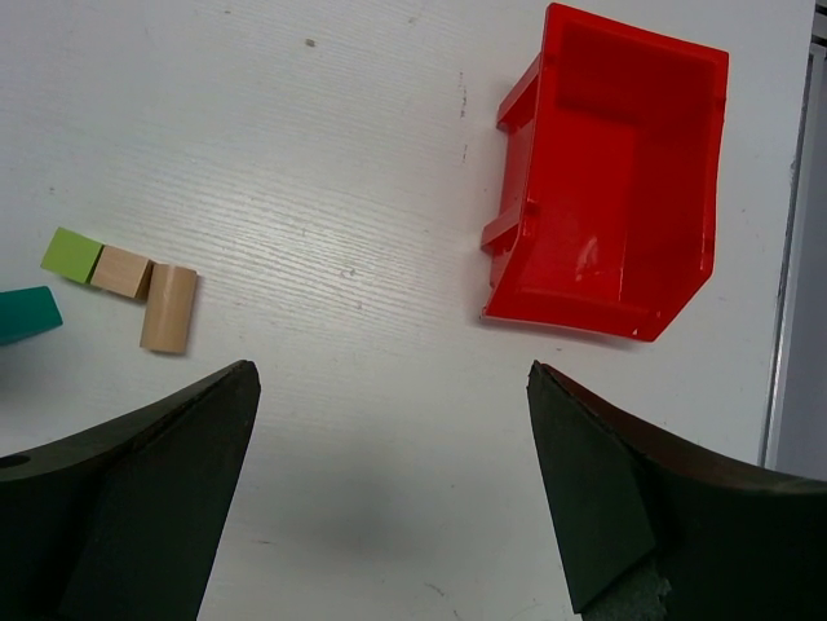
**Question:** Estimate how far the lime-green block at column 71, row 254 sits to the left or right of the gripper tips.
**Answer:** Left: 18.7 cm

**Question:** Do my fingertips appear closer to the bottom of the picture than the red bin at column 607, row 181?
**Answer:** Yes

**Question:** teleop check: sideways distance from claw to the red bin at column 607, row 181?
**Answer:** Right: 14.5 cm

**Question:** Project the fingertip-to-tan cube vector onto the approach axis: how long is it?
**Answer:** 11.8 cm

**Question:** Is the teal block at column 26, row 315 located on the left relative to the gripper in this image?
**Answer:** Yes

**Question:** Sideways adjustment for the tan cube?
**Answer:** Left: 16.0 cm

